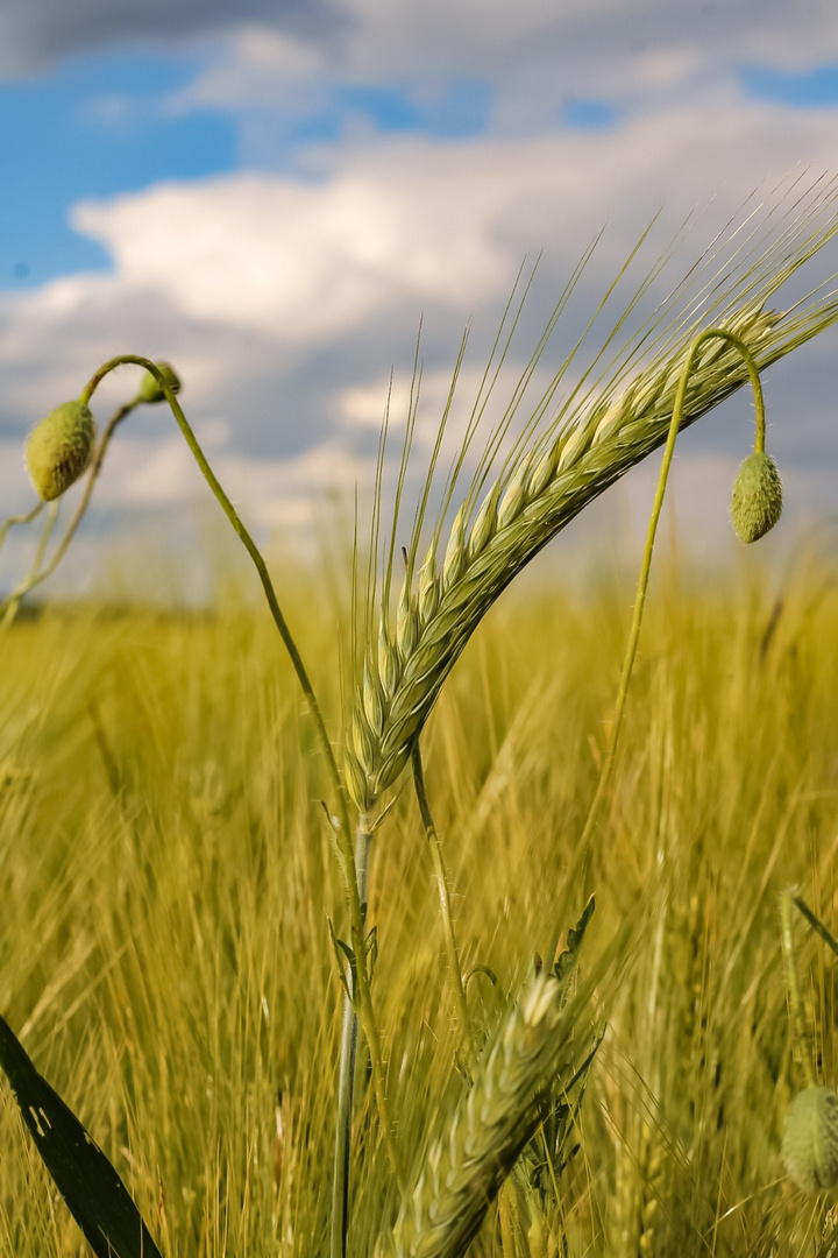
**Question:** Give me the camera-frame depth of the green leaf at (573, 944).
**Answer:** about 31.4 cm

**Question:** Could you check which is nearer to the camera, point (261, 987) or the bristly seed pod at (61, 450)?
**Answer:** the bristly seed pod at (61, 450)

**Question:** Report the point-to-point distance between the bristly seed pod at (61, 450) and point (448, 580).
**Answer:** about 7.1 cm

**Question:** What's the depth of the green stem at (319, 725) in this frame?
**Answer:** about 30.5 cm

